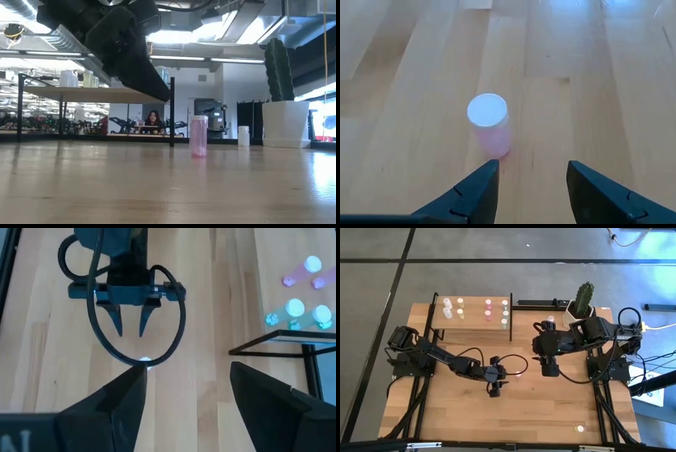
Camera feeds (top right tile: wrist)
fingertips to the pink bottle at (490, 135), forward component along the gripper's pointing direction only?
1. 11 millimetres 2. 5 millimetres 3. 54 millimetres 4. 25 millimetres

3

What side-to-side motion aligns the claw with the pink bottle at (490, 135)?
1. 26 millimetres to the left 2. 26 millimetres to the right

1

